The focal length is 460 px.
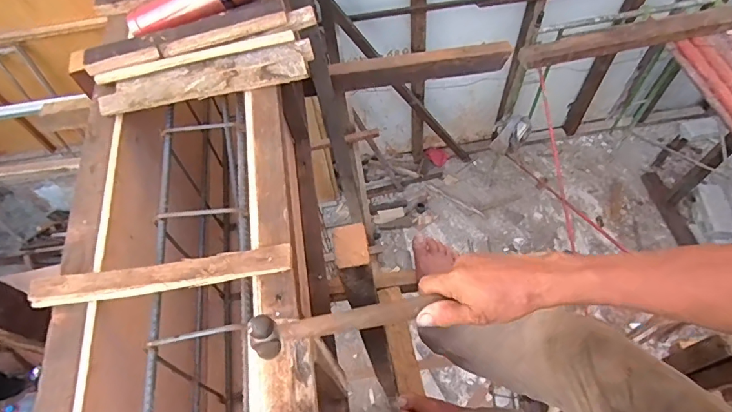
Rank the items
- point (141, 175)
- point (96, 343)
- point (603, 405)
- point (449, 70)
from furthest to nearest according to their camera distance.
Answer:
point (449, 70), point (141, 175), point (96, 343), point (603, 405)

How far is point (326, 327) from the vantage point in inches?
17.51

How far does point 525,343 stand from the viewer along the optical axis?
64.7 centimetres

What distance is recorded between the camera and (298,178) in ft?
3.673

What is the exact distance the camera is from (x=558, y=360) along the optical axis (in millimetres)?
582

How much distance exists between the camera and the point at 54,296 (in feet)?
1.919

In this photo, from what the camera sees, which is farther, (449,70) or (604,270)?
(449,70)

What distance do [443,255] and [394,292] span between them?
5.31 inches

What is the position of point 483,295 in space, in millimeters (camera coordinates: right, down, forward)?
(116, 88, 453)

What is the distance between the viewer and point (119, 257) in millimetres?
673

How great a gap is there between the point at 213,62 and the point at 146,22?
18.5cm

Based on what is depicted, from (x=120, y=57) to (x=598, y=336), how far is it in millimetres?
824

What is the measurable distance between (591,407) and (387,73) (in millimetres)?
1093

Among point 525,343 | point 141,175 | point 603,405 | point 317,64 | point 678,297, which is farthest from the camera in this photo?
point 317,64

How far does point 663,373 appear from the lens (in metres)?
0.518

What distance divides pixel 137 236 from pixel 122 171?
0.347 feet

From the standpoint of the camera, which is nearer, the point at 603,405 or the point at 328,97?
the point at 603,405

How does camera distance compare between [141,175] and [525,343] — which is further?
[141,175]

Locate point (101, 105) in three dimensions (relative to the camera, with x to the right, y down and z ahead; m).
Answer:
(-0.428, -0.163, 0.743)

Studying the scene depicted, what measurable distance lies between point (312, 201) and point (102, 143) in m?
0.498

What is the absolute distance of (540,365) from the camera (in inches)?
24.07

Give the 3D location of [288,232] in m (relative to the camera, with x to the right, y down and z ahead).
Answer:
(-0.104, 0.036, 0.616)

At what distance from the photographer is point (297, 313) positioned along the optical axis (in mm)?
566
